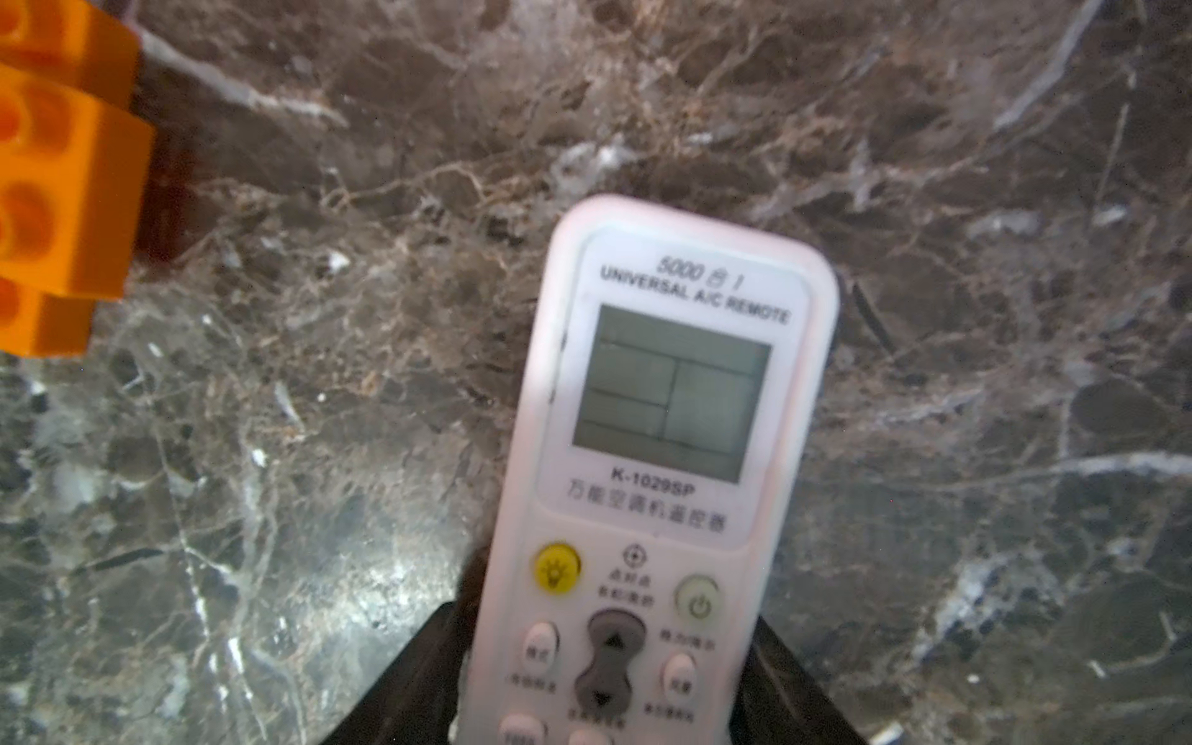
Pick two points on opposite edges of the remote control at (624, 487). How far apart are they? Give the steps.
Physical size ~ 4.9 cm
Opposite edges: (508, 464), (782, 520)
Apparent size = sqrt((782 - 508)**2 + (520 - 464)**2) = 280 px
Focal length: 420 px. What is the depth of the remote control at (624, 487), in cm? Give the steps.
Depth = focal length * physical size / apparent size = 420 * 4.9 / 280 = 7.3 cm
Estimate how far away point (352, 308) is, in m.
0.090
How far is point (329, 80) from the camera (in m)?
0.085
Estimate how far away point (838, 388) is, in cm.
9.2
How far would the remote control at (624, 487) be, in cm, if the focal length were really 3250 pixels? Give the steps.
Depth = focal length * physical size / apparent size = 3250 * 4.9 / 280 = 56.9 cm
